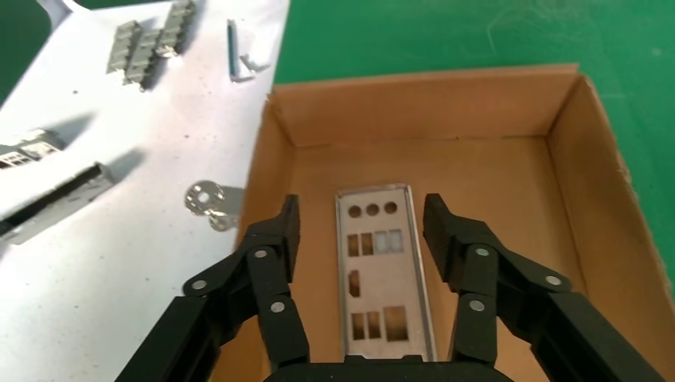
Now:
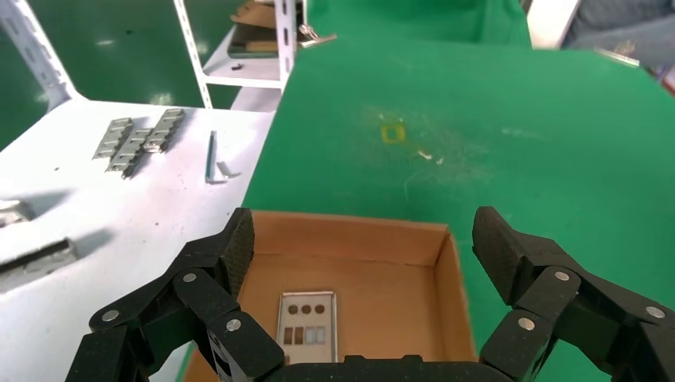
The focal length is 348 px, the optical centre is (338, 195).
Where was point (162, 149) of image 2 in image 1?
[177, 51]
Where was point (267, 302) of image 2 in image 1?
[320, 205]
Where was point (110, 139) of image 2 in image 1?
[119, 49]
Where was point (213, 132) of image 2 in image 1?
[230, 21]
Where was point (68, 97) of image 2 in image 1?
[68, 10]
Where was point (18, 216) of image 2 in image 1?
[48, 147]
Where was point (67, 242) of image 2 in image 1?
[98, 167]
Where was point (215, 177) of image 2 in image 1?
[241, 74]
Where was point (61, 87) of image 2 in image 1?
[58, 0]
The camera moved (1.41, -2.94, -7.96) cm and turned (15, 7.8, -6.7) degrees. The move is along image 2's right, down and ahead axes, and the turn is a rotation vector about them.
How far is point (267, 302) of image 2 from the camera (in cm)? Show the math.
Match in image 1: (320, 205)
Lens distortion: small
Corrected for the turn = (320, 205) rotated by (-15, -7.8, 6.7) degrees = (263, 295)
Parallax in y = 295 - 302 = -7 px, too small to triangulate
Estimated depth ~ 28.8 cm
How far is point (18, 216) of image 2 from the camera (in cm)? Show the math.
Match in image 1: (48, 147)
Lens distortion: small
Corrected for the turn = (48, 147) rotated by (-15, -7.8, 6.7) degrees = (-34, 198)
Parallax in x = -34 - 18 = -52 px
Pixels from centre = -34 - 338 = -372 px
Depth = (focal length * move right - pixels from centre * move ahead) / parallax = (348 * 1.41 - (-372) * (-7.96)) / (-52) = (490.68 - 2961.12) / (-52) = -2470.44 / (-52) = 47.5 cm
